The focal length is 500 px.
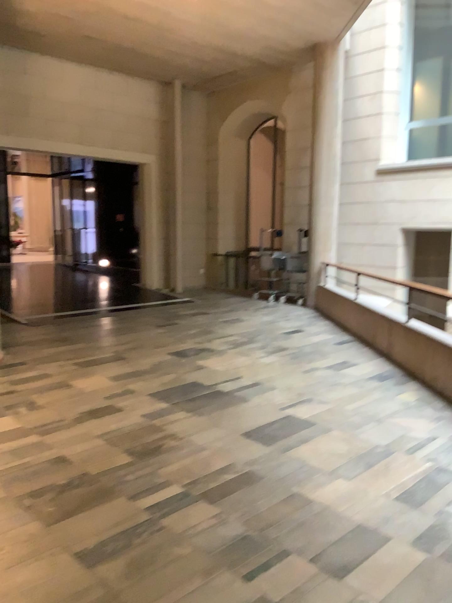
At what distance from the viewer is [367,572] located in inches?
88.2

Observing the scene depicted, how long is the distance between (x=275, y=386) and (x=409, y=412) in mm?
1220

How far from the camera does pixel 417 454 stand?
3.41 metres

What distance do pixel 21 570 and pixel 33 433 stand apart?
5.06ft

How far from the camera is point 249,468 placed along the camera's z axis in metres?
3.21

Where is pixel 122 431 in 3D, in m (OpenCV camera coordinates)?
(-0.78, 0.98, 3.75)

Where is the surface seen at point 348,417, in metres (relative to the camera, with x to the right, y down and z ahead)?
(0.99, 0.95, 4.08)

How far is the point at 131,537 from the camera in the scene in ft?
8.14

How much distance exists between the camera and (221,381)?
489cm

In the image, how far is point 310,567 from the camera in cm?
227

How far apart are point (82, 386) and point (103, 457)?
4.88ft

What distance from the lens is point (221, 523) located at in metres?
2.61

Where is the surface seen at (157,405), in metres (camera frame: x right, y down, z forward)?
(-0.59, 0.90, 4.28)

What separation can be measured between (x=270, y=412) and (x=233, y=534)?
171 centimetres

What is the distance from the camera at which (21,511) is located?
2699 mm

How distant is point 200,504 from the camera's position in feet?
9.14

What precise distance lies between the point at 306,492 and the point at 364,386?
6.95 ft
